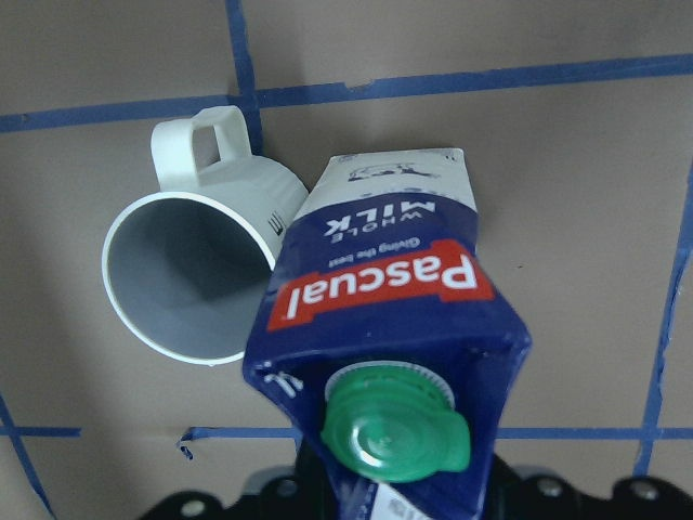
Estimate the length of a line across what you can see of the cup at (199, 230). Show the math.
True size ≈ 12.7 cm
Opposite edges: (153, 348), (244, 120)
Size in pixels = √((244 - 153)² + (348 - 120)²) = 245 px
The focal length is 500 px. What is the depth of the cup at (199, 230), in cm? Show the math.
Depth = focal length × true size / size in pixels = 500 × 12.7 / 245 = 25.9 cm
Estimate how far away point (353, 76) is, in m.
0.271
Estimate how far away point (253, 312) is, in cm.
26.7
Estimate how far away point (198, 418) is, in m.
0.379
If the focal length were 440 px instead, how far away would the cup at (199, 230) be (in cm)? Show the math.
Depth = focal length × true size / size in pixels = 440 × 12.7 / 245 = 22.8 cm
